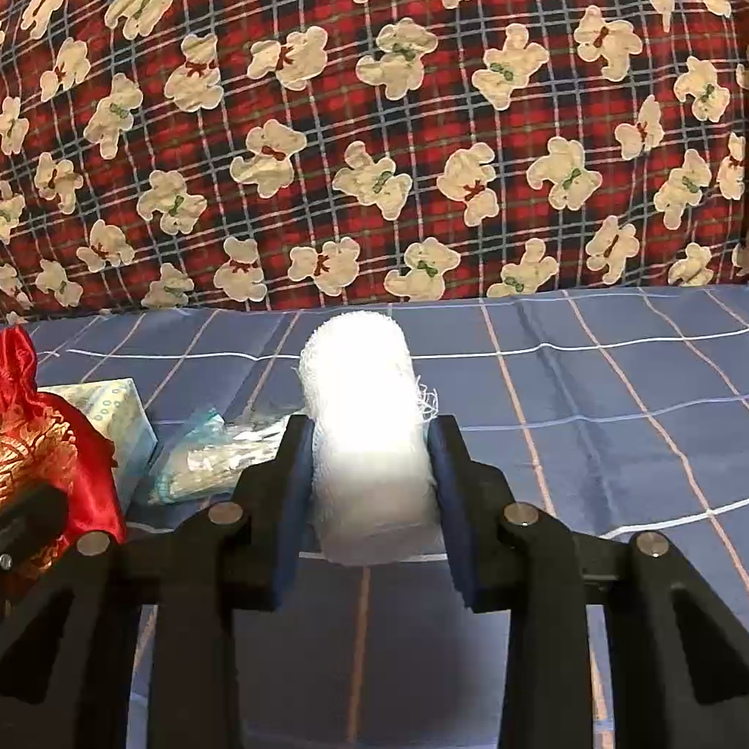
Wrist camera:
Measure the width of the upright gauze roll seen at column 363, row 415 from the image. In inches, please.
1.1 inches

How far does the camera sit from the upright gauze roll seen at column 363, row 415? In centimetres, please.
11.3 centimetres

